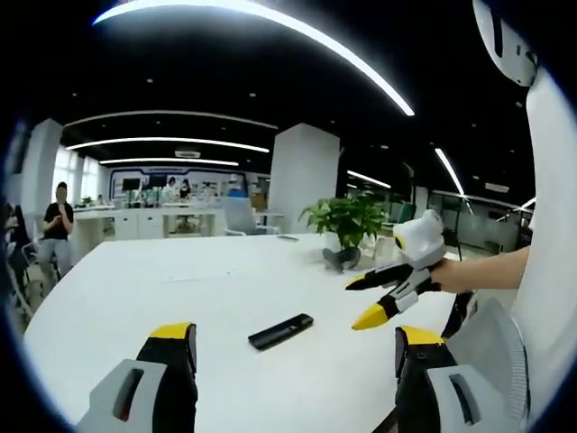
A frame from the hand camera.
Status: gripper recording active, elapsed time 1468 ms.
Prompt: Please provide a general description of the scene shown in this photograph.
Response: The photograph shows a spacious indoor workspace with a dark ceiling and bright linear lights. A white table in the foreground holds a slim black object and a leafy green plant, while an arm at the right extends a device with yellow tips over it. People and further work surfaces are visible in the background.

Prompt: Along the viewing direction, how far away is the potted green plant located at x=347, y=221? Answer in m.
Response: 0.78

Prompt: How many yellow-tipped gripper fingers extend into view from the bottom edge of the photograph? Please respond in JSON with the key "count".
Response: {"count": 2}

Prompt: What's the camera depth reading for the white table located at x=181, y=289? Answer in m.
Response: 0.45

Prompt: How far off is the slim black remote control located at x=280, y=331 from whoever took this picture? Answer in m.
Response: 0.34

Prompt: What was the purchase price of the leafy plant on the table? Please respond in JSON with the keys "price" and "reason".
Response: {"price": null, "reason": "The purchase price cannot be determined from the photograph."}

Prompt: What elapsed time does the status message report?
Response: 1468 ms

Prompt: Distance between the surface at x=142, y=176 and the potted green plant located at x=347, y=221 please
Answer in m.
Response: 5.21

